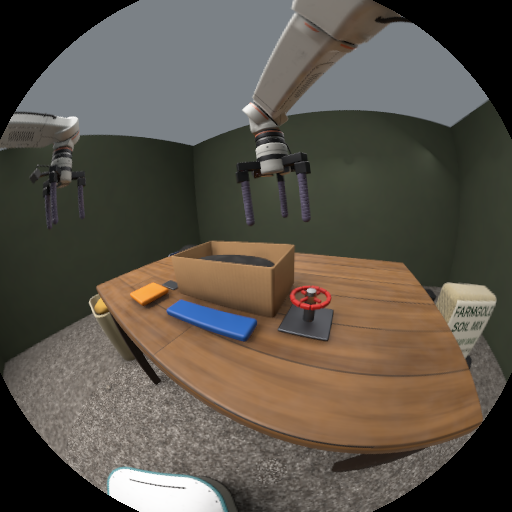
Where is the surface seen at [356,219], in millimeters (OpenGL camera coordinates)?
(1332, 484, -1941)

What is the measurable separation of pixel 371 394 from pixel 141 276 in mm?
956

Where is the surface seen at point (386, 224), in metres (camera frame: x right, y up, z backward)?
(1.721, 0.415, -1.747)

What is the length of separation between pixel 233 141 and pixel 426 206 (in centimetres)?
311.2

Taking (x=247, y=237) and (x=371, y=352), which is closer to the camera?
(x=371, y=352)

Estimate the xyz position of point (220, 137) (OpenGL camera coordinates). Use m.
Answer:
(-0.634, 2.118, -2.471)

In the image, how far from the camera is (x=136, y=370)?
876mm

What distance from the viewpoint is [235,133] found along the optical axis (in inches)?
91.66

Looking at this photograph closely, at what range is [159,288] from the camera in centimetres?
53.4

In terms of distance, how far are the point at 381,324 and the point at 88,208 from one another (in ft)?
9.25

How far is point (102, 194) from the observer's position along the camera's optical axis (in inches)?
59.75

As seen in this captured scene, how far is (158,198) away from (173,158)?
0.82 metres

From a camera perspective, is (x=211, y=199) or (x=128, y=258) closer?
(x=128, y=258)

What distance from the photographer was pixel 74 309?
1.22 metres

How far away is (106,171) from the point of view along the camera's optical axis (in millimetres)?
1481

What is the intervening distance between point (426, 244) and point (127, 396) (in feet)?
11.59

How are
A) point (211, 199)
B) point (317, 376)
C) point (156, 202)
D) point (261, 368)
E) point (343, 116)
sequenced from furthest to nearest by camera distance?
point (211, 199), point (156, 202), point (343, 116), point (261, 368), point (317, 376)

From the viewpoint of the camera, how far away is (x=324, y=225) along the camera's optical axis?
218.0 centimetres

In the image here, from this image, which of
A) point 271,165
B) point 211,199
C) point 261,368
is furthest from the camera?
point 211,199

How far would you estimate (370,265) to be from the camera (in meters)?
0.68

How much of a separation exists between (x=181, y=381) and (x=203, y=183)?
326.4 centimetres

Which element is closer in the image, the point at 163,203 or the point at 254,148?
the point at 254,148

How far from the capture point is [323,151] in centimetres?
185.7
